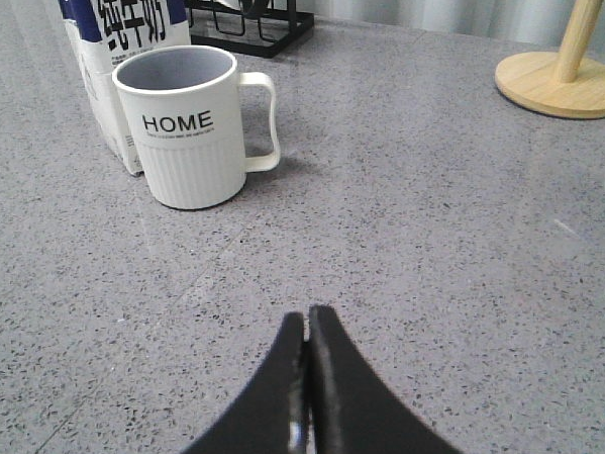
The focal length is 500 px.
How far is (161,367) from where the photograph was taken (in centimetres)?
26.8

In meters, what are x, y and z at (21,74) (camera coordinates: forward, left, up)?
(0.543, 0.307, 0.167)

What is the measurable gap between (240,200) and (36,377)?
176 millimetres

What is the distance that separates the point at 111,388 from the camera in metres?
0.258

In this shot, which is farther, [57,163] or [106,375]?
[57,163]

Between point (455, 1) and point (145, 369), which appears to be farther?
point (455, 1)

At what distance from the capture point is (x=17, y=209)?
1.202 ft

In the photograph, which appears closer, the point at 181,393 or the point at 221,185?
the point at 181,393

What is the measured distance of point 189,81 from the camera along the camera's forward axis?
36.4 cm

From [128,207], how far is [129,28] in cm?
12.7

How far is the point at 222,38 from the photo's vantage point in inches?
24.60

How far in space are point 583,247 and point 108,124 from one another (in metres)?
0.358

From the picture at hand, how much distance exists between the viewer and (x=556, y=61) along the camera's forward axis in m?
0.504

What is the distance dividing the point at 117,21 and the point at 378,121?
244 millimetres

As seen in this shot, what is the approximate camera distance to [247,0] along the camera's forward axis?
55.9cm

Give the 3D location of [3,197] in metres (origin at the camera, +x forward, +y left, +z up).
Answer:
(0.378, 0.226, 0.022)

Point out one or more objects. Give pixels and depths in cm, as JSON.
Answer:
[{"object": "cup", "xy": [184, 126], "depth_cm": 31.5}]

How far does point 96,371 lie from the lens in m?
0.265
